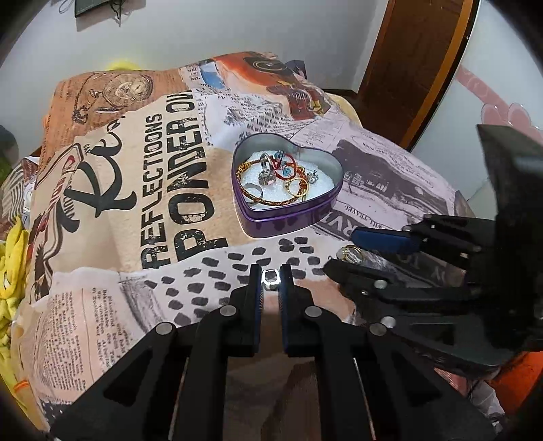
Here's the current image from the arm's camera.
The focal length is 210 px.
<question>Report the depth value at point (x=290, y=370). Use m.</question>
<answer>The depth is 0.103 meters.</answer>
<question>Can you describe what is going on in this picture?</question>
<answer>A black gripper is holding a tiny shiny item above a bed covered with a printed blanket. Behind it sits a round container with a dark purple outside, filled with small pieces of jewelry. A wall and a brown wooden edge can be seen in the background.</answer>
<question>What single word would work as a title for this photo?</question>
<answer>Jewelry</answer>
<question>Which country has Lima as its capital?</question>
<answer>Lima is the capital of Peru.</answer>
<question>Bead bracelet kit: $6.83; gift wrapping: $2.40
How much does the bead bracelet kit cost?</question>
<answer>The bead bracelet kit costs $6.83.</answer>
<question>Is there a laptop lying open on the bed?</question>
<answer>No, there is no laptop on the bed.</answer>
